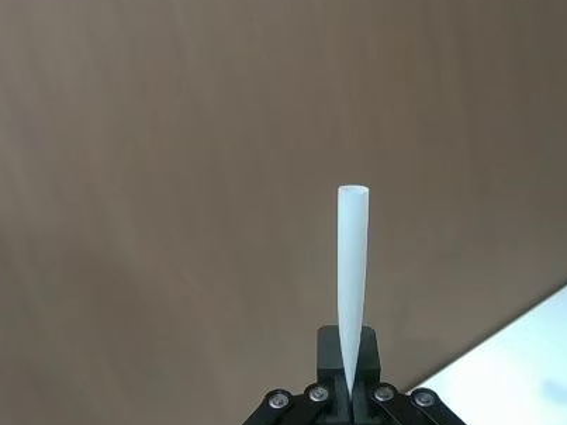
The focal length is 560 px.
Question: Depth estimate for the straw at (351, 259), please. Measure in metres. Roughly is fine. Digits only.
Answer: 0.16

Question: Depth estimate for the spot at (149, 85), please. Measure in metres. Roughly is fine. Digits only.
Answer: 0.42

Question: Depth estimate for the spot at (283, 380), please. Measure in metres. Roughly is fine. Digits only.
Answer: 0.54

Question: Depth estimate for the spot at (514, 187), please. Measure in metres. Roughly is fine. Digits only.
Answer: 0.68

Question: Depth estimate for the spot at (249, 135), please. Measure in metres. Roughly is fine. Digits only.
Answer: 0.47

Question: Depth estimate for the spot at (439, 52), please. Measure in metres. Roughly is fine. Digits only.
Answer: 0.57

